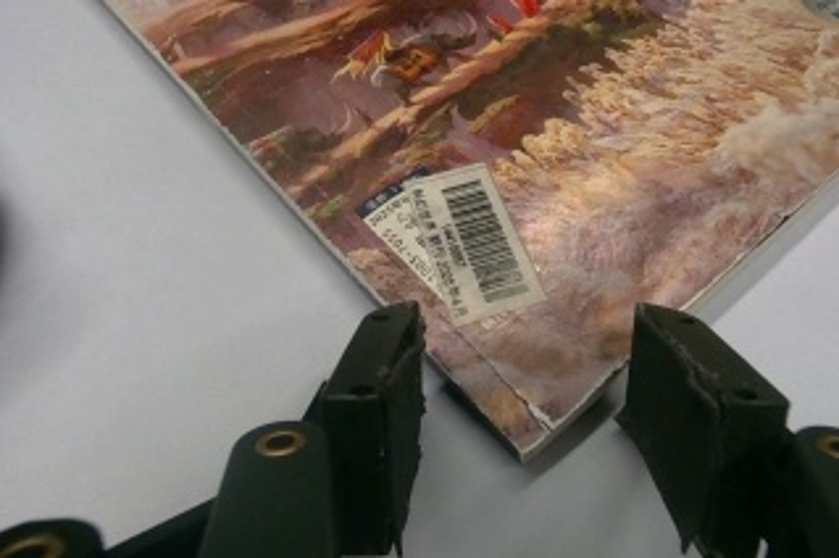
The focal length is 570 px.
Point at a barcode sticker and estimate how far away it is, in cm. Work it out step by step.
Pixel: (472, 240)
Endpoints: (430, 259), (511, 226)
Apparent span = sqrt((511 - 430)^2 + (259 - 226)^2) = 87 px
Real span: about 1.8 cm
Depth = focal length * real span / apparent span = 570 * 1.8 / 87 = 11.8 cm
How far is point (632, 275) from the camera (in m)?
0.106
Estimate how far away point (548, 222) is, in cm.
11.5
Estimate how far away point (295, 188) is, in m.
0.134
